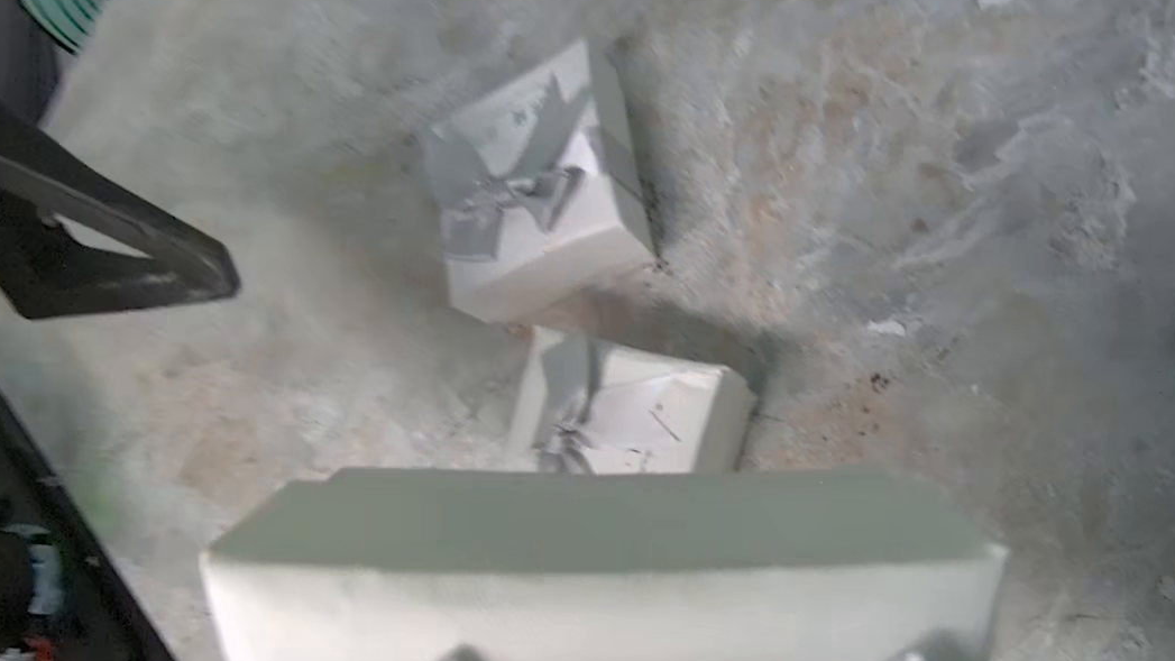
Operator: From where this photo was taken, how far away is the box near [531, 173]? I need it in millimeters.
Robot: The camera is 277 mm from the box near [531, 173].
Operator: Give your best guess for how wide the box near [531, 173] is. I need it in millimeters.
Robot: About 78 mm.
